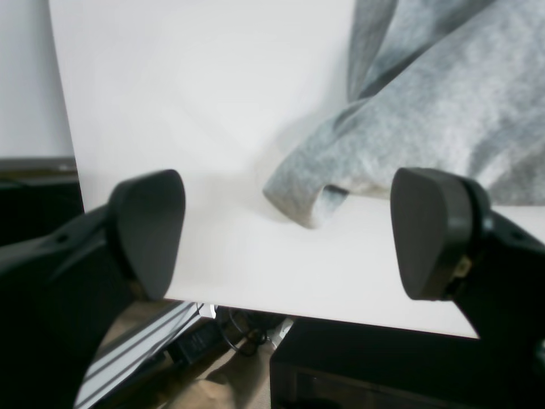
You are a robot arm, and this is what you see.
Camera distance of the spot at pixel x=357, y=200? Report lengths in centimetres.
20.9 centimetres
does the camera sit more than 110 centimetres from the spot at pixel x=217, y=350
Reply YES or NO.
NO
I'd like the distance from the camera to the spot at pixel x=187, y=214. Report lengths in centimetres.
27.0 centimetres
So how far away from us is the T-shirt at x=301, y=196 in this picture? Report lengths in centimetres.
17.8 centimetres
So how far away from us is the spot at pixel x=185, y=236 in this picture? Report lengths in centimetres.
27.7 centimetres
How far apart are the spot at pixel x=185, y=236 and the T-shirt at x=301, y=196 in real space, point to point? Report lengths in centimetres.
13.9 centimetres
What's nearer the camera in this picture, the spot at pixel x=163, y=208 or the spot at pixel x=362, y=159?
The spot at pixel x=163, y=208
Is it more than 30 centimetres from the camera to the spot at pixel x=124, y=353? Reply YES or NO.
YES
